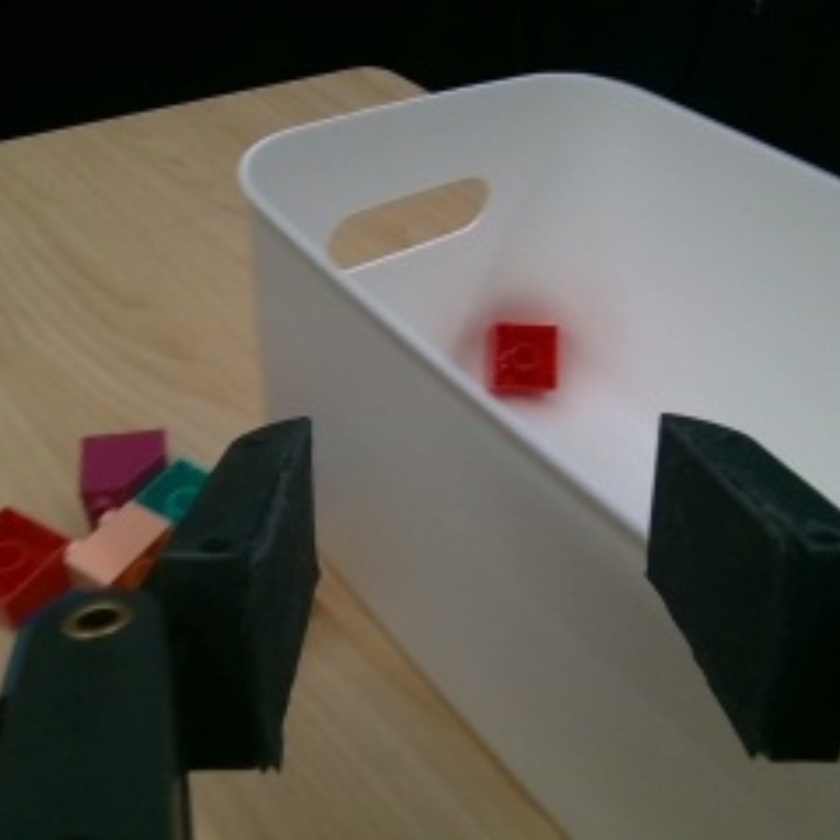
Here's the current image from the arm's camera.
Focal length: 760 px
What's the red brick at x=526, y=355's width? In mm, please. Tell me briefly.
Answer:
The real-world width of the red brick at x=526, y=355 is close to 34 mm.
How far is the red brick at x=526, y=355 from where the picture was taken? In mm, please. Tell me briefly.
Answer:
From where the picture was taken, the red brick at x=526, y=355 is about 371 mm away.
